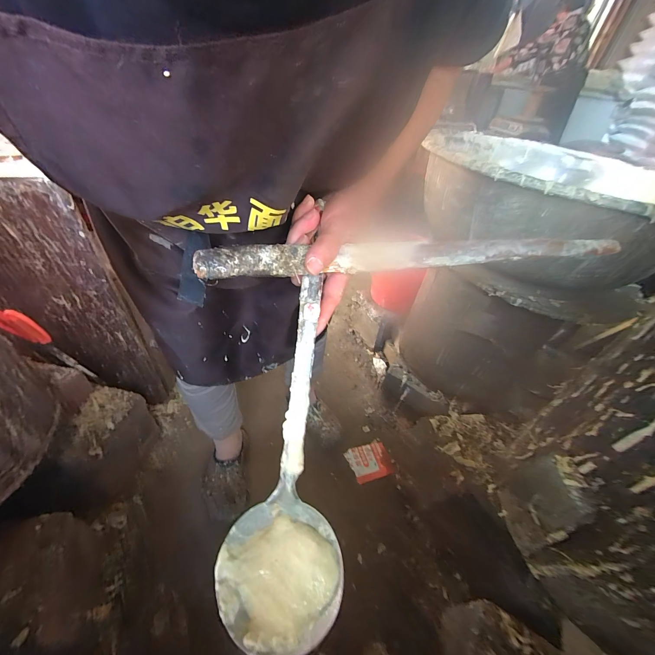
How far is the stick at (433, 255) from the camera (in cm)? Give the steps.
Edge pixels: (192, 263), (620, 250)
Physical span ~ 41.7 cm
Span in pixels = sqrt((620 - 192)**2 + (263 - 250)**2) = 428 px
Focal length ~ 280 px
Distance = focal length * physical span / span in pixels = 280 * 41.7 / 428 = 27.3 cm
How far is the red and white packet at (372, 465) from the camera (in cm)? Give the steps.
Edge pixels: (350, 467), (389, 454)
Physical span ~ 12.3 cm
Span in pixels = sqrt((389 - 350)**2 + (467 - 454)**2) = 41 px
Distance = focal length * physical span / span in pixels = 280 * 12.3 / 41 = 84.0 cm
